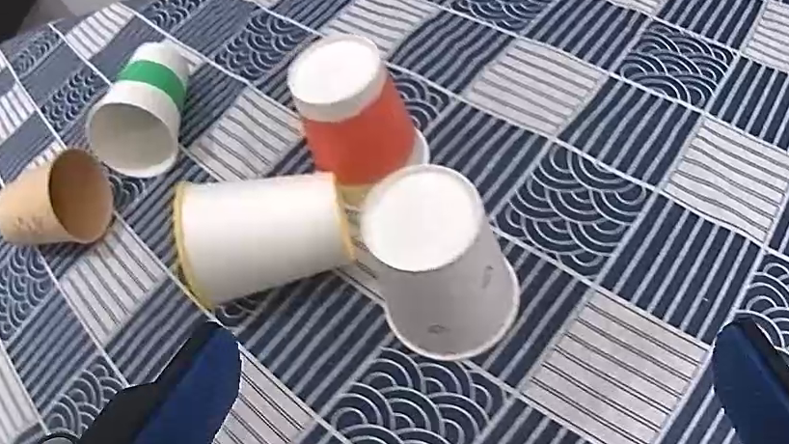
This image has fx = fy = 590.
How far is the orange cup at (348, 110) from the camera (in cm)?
32.1
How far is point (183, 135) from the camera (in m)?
0.42
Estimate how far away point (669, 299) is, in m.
0.30
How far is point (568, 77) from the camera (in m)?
0.41
